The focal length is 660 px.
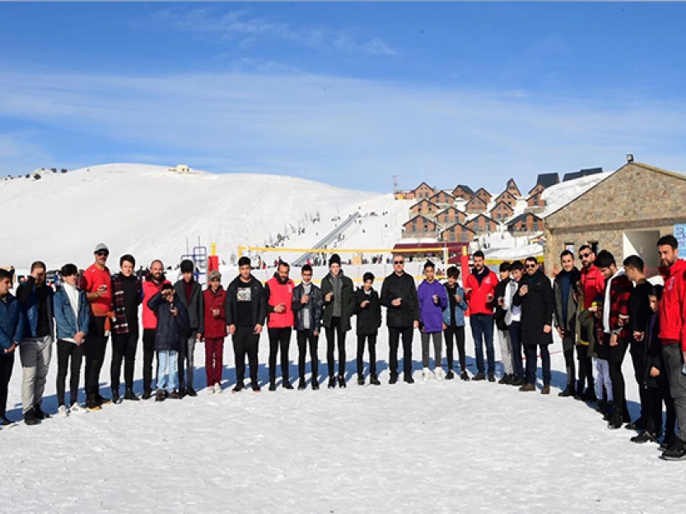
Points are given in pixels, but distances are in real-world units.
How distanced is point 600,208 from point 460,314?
1002 inches

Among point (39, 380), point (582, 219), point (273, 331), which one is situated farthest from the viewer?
point (582, 219)

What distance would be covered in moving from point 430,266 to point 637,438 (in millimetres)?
4009

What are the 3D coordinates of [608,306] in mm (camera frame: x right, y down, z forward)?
(2636, 491, 6562)

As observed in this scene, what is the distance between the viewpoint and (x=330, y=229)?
68.8 metres

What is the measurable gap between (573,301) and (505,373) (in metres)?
1.78

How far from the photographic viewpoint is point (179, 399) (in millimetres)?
8536

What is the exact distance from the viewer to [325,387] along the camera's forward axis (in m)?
9.18

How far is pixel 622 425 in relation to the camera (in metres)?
6.61

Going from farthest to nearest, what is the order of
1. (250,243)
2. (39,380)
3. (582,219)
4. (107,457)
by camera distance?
(250,243)
(582,219)
(39,380)
(107,457)

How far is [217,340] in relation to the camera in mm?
8990

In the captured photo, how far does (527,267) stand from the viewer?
8.58 metres

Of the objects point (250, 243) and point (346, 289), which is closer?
point (346, 289)

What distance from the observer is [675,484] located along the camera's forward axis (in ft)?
16.1

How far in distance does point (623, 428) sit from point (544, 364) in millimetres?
1916

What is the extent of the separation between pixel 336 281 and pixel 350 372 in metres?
1.87

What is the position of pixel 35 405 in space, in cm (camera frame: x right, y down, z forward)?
(-343, 165, 745)

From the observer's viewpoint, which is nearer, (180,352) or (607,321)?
(607,321)

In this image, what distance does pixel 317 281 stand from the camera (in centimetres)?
2787

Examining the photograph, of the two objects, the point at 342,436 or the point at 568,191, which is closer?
the point at 342,436

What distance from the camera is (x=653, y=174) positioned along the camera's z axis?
30.0 m

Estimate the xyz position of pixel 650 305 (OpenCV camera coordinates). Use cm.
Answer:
(278, 44, 596)

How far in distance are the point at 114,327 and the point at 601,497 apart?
232 inches
